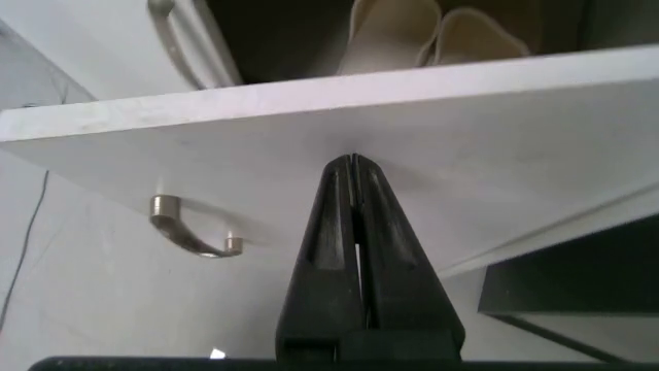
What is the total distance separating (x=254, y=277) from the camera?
3.154ft

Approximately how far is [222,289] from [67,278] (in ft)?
1.622

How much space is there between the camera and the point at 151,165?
7.30 inches

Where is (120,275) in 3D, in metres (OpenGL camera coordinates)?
(-0.616, -0.278, -1.001)

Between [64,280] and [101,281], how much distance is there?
0.122 meters

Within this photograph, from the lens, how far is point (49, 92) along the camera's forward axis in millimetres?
1284

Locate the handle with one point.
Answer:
(177, 233)

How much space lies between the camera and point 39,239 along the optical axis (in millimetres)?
1062

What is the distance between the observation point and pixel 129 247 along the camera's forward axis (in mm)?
1023

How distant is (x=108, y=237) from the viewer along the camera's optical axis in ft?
3.411

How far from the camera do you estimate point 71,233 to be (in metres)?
1.056

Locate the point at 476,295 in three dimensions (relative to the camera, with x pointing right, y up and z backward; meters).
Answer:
(0.401, -0.301, -0.893)

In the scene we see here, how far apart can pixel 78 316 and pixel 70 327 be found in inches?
1.36

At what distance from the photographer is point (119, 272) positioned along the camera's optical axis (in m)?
1.004

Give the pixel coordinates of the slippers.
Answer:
(395, 31)

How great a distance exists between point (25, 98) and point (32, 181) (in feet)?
1.275
